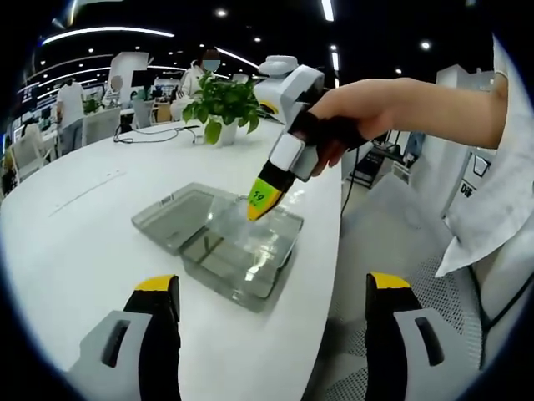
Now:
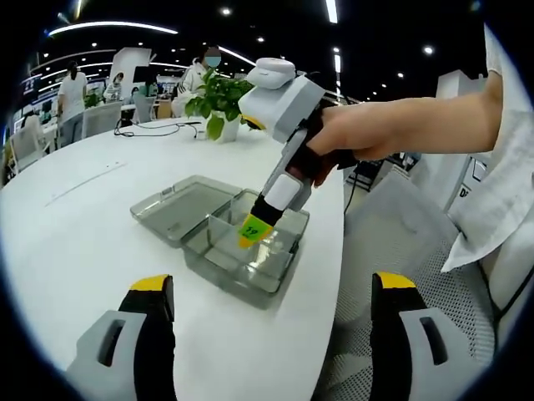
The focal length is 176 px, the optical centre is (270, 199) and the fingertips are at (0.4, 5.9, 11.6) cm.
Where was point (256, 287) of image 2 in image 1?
[249, 293]
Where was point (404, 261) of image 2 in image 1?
[398, 264]
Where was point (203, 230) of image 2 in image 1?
[200, 238]
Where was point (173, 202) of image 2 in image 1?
[172, 211]
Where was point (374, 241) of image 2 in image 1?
[369, 243]
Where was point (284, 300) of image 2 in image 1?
[277, 304]
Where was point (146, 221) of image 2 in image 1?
[146, 231]
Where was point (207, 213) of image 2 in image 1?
[205, 220]
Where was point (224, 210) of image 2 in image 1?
[221, 217]
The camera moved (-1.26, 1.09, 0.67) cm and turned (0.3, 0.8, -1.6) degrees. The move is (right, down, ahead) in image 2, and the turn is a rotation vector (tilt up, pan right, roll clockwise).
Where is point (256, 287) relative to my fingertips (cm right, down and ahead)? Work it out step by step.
Match in image 1: (249, 293)
Lens distortion: too large to triangulate
Depth ≈ 14.5 cm
Right of the camera ≈ -1.3 cm
Down from the camera ≈ 8.0 cm
From the fingertips = (right, down, depth) - fingertips = (-1.3, 8.0, 14.5) - (0.4, 5.9, 11.6) = (-1.7, 2.1, 2.9) cm
Between the fingers? no
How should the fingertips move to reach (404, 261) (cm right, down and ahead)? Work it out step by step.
Match in image 1: (398, 264)
Lens distortion: too large to triangulate
Depth ≈ 17.8 cm
Right of the camera ≈ 18.2 cm
Down from the camera ≈ 8.5 cm
From the fingertips = (right, down, depth) - fingertips = (18.2, 8.5, 17.8) - (0.4, 5.9, 11.6) = (17.8, 2.6, 6.2) cm
Between the fingers? no
